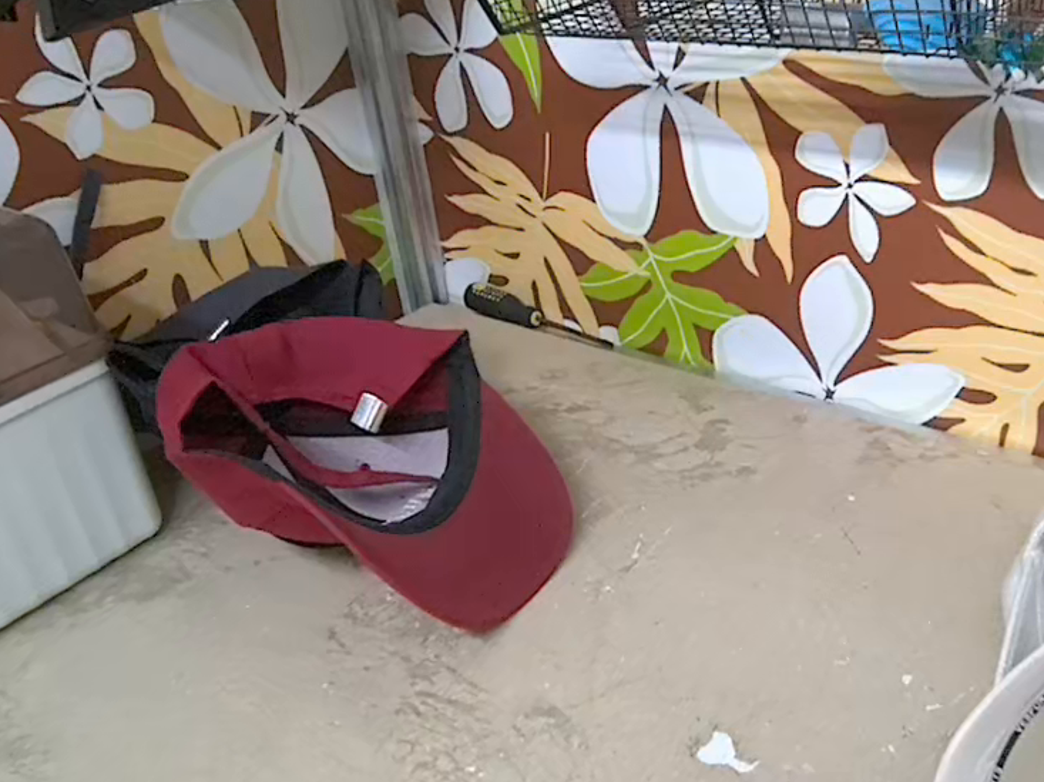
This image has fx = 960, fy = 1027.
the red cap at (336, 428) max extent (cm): 25.7
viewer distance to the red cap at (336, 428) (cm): 65.2
